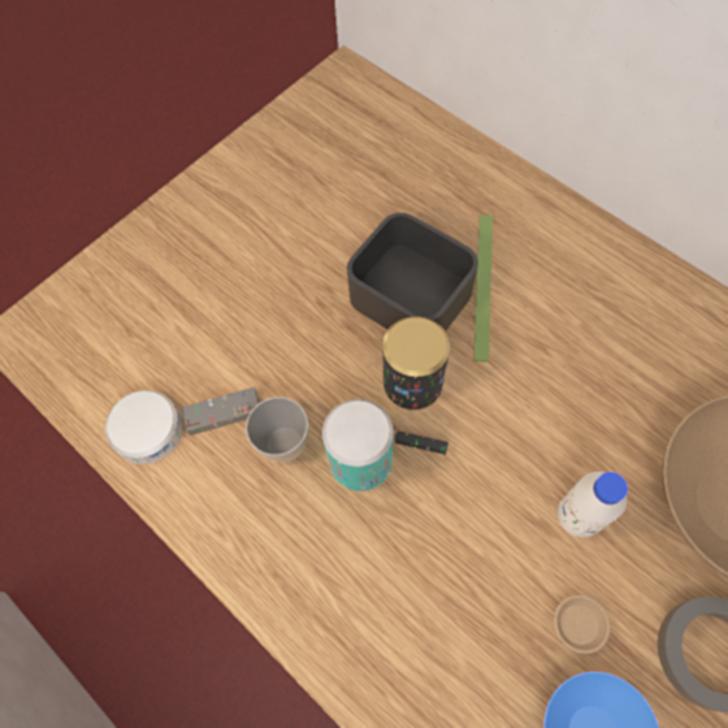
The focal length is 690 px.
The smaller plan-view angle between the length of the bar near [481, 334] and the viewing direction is 9 degrees.
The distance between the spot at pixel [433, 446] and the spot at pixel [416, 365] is 11 centimeters.
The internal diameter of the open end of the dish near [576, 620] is 5 centimeters.
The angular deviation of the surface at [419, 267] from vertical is 90 degrees.
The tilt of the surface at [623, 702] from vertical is 46 degrees.
